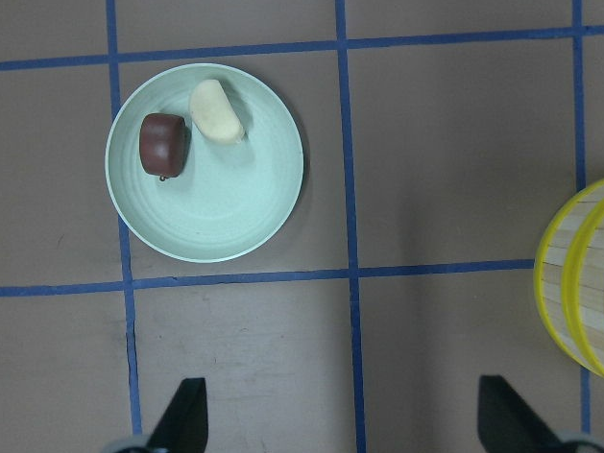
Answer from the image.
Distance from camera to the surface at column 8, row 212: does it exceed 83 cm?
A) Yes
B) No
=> B
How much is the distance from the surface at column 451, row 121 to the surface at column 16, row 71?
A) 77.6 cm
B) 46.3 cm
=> B
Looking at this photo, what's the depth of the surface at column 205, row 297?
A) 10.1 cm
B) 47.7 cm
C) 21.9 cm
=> B
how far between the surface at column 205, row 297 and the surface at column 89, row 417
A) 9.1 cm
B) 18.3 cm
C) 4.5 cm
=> B
